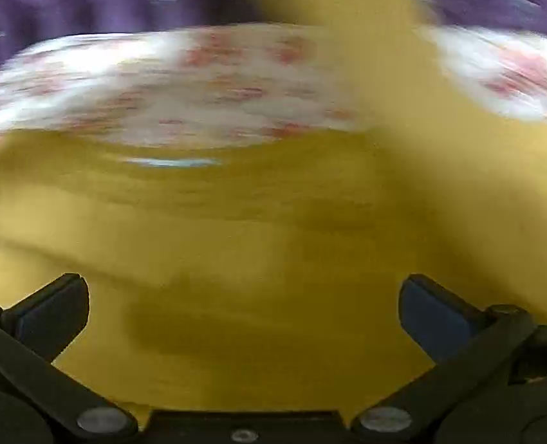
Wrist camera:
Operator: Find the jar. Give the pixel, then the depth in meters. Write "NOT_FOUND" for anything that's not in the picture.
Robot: NOT_FOUND
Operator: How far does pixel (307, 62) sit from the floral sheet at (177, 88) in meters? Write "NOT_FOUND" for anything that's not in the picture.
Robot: 0.097 meters
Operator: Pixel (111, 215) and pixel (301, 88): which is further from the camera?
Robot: pixel (301, 88)
